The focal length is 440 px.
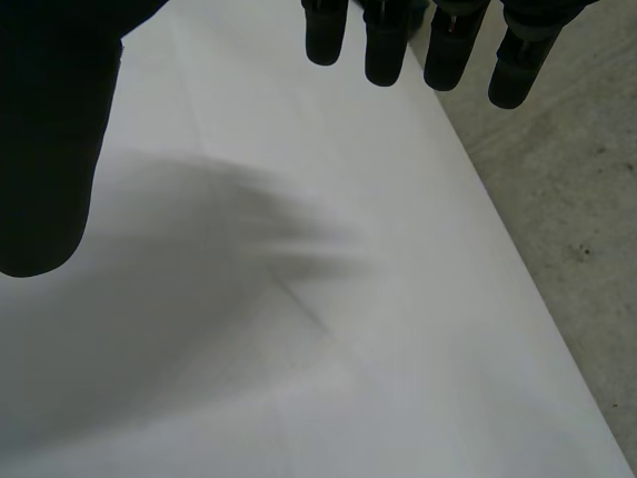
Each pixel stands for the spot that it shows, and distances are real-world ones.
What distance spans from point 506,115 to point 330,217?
1.644 ft

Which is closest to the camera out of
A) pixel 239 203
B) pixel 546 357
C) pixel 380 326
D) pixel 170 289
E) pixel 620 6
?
pixel 170 289

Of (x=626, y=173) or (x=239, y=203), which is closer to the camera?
(x=239, y=203)

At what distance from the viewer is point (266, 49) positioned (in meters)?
0.32

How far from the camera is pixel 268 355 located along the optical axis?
19.0cm

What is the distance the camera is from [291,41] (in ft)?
1.20

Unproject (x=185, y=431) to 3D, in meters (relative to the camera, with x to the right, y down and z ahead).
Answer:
(-0.045, 0.065, 0.146)

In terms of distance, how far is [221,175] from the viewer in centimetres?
22.2

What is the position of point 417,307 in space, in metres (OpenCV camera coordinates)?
(0.070, 0.048, 0.312)

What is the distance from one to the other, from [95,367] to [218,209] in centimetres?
9.5

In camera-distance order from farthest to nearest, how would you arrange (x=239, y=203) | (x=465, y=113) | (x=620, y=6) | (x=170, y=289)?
(x=465, y=113) > (x=620, y=6) > (x=239, y=203) > (x=170, y=289)

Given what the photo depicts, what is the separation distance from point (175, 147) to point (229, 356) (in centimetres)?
10.2

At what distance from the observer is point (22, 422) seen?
114 mm

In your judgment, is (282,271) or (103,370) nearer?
(103,370)

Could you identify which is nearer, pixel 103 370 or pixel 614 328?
pixel 103 370

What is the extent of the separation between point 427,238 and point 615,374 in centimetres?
36.6

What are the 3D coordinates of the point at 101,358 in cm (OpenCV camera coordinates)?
(-6.9, 3.8, 13.7)

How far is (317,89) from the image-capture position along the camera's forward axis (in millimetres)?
360

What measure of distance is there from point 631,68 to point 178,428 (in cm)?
67.2

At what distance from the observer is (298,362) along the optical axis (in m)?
0.20

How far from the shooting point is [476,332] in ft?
1.21

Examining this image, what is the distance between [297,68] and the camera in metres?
0.35

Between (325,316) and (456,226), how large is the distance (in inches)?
11.18
